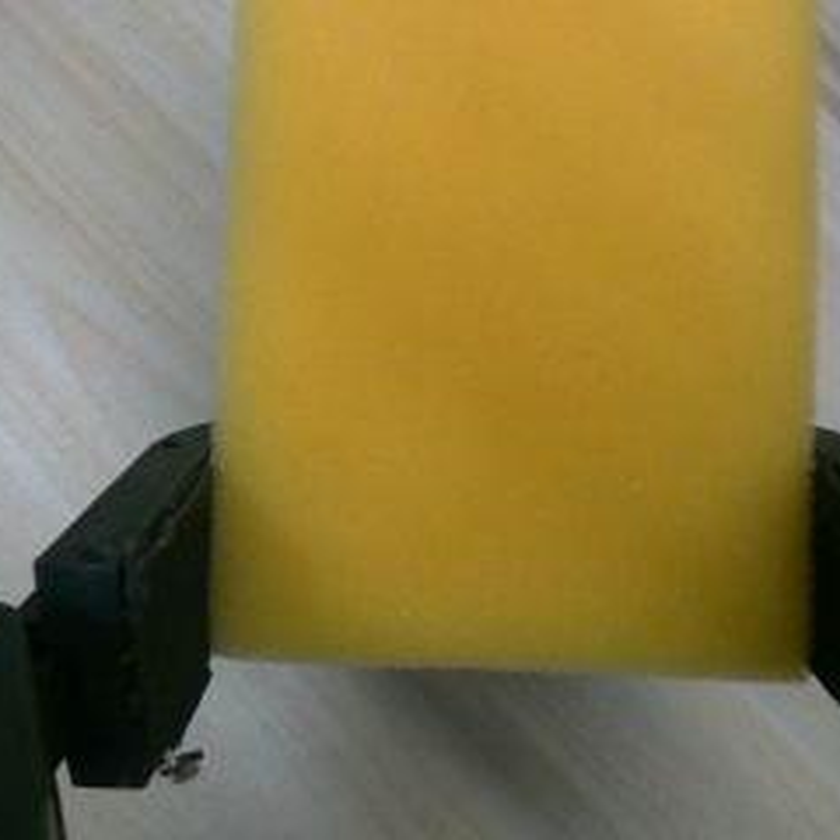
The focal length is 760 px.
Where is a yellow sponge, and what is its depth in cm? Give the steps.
Pixel: (516, 344)
Edge pixels: (224, 327), (811, 338)
Apparent size = √((811 - 224)² + (338 - 327)²) = 587 px
Physical size ≈ 6.5 cm
Distance = focal length · physical size / apparent size = 760 · 6.5 / 587 = 8.4 cm
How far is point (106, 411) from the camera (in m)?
0.149
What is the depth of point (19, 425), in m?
0.147
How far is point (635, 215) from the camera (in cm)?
8.2
